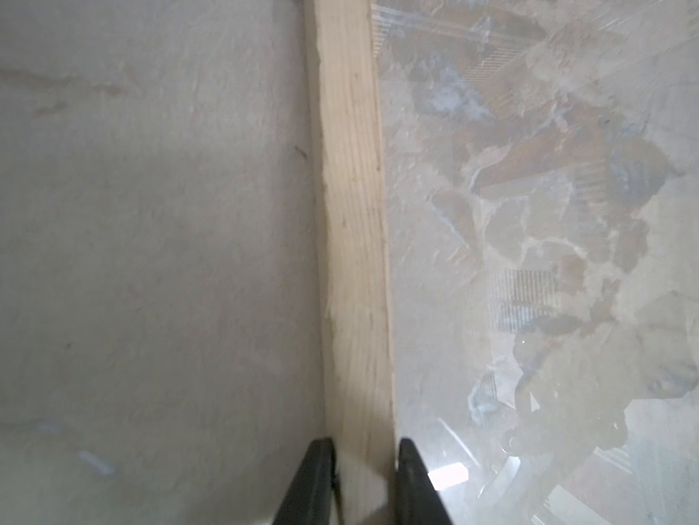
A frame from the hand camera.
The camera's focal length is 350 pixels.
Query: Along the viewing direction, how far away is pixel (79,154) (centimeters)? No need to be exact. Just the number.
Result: 9
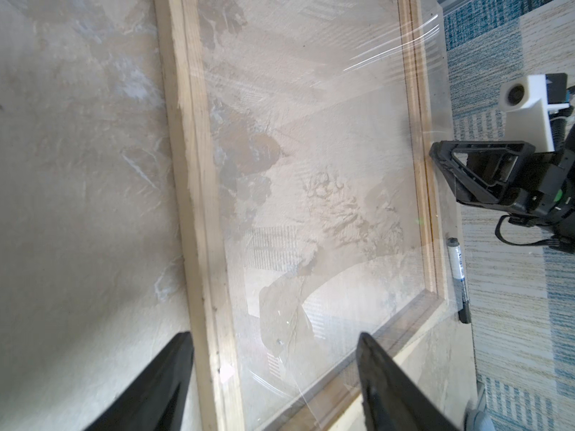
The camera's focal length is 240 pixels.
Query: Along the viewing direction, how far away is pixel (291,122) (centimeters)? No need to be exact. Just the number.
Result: 18
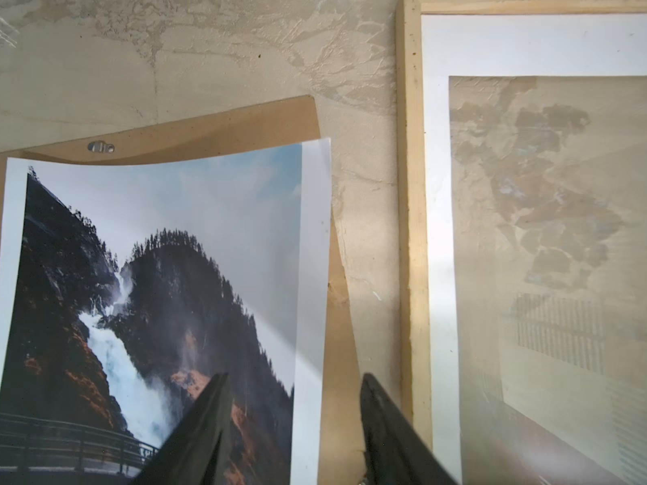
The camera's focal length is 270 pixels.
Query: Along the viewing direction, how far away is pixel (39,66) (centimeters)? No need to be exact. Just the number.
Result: 22
